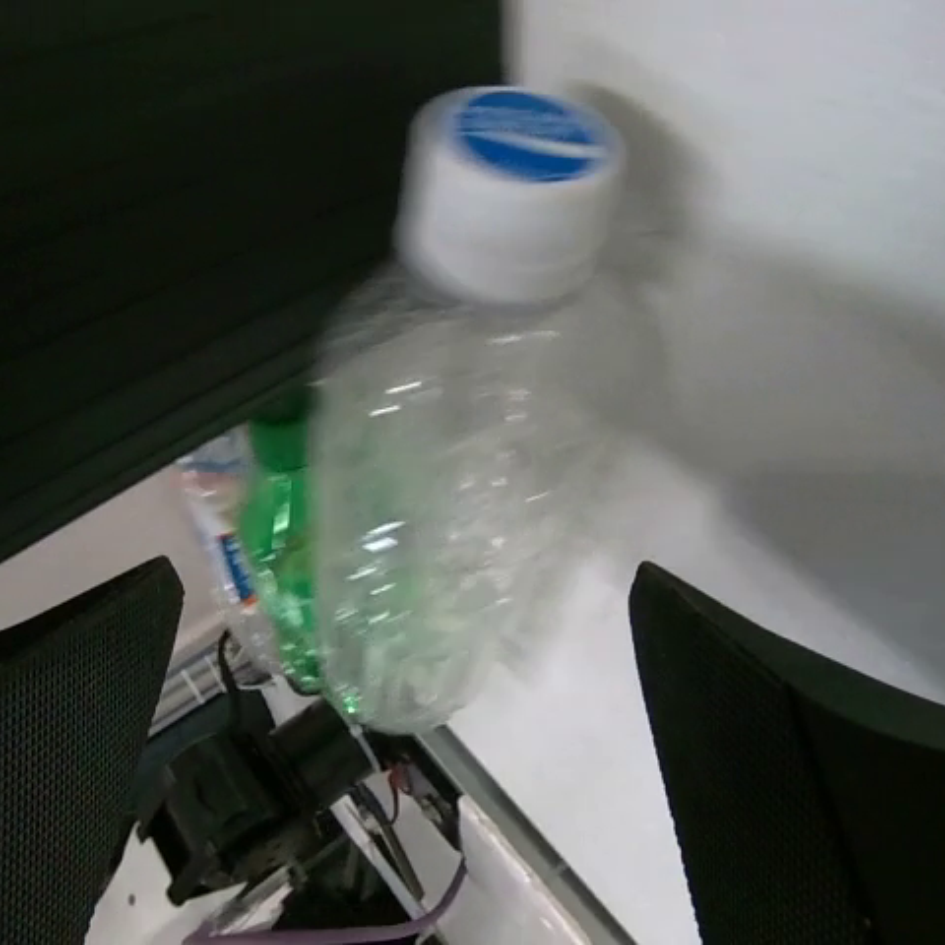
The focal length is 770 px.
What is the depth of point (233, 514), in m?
0.331
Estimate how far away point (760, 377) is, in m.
0.141
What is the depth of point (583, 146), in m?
0.123
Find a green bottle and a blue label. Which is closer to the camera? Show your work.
Green bottle: at (276, 497), depth ~ 29.2 cm
Blue label: at (530, 136), depth ~ 12.3 cm
Compare the depths: 12.3 < 29.2
Closer to the camera: blue label
